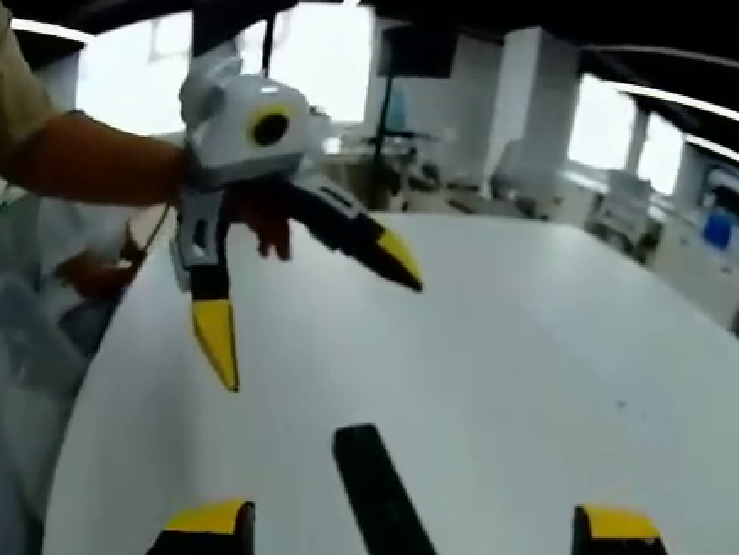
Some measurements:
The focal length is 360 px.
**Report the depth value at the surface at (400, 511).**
~0.7 ft

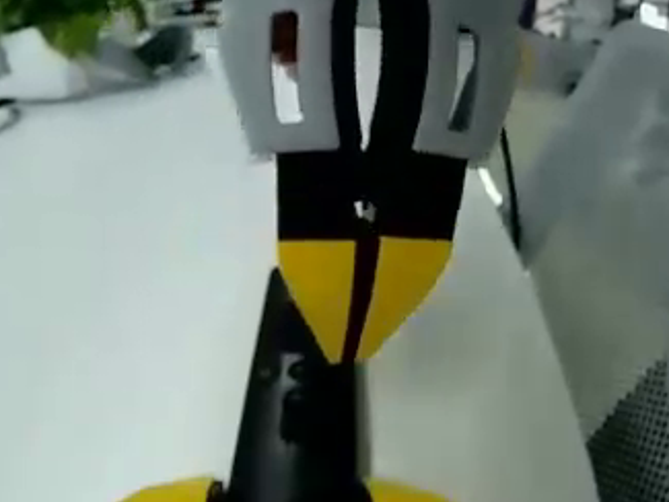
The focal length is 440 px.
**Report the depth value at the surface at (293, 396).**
~0.5 ft

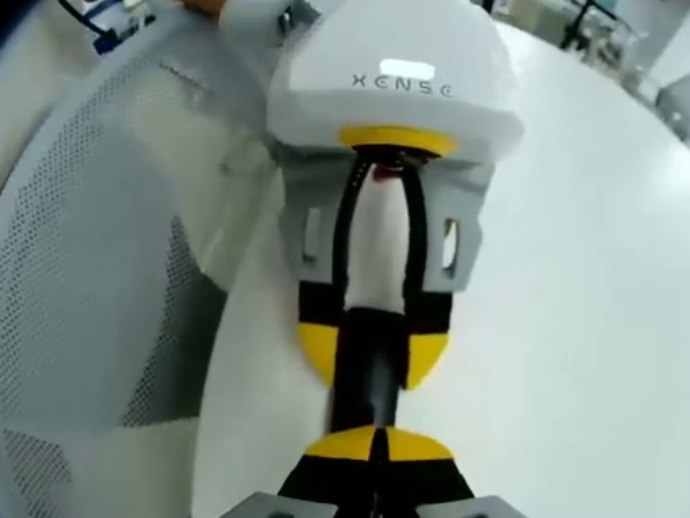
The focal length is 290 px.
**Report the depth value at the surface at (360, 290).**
~0.6 ft

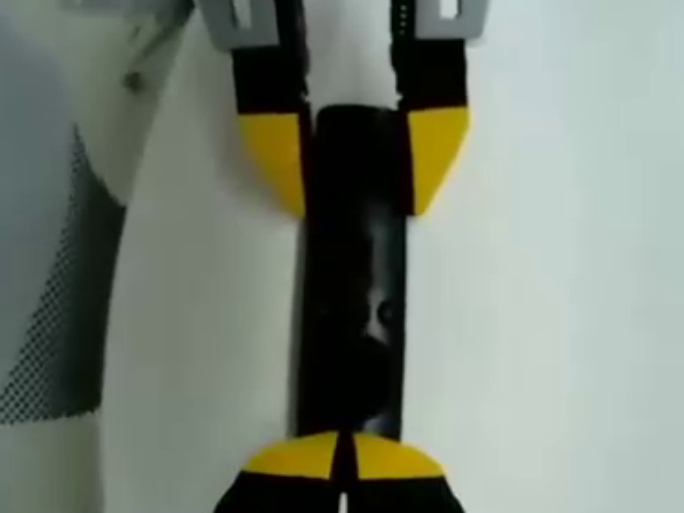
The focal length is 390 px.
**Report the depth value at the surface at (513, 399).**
~0.5 ft

